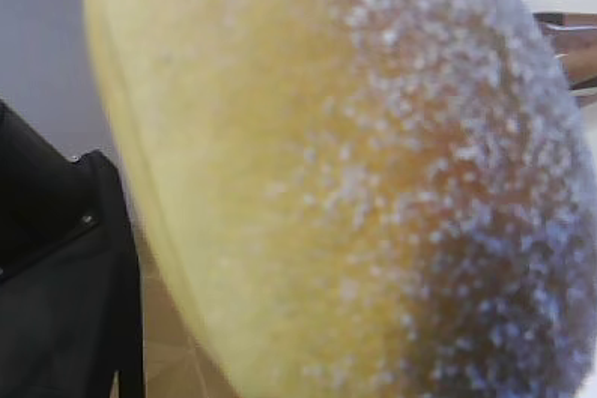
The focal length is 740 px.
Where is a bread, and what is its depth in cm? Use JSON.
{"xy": [342, 110], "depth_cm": 7.5}
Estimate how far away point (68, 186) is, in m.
0.522
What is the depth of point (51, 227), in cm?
51.8
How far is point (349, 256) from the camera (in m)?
0.076
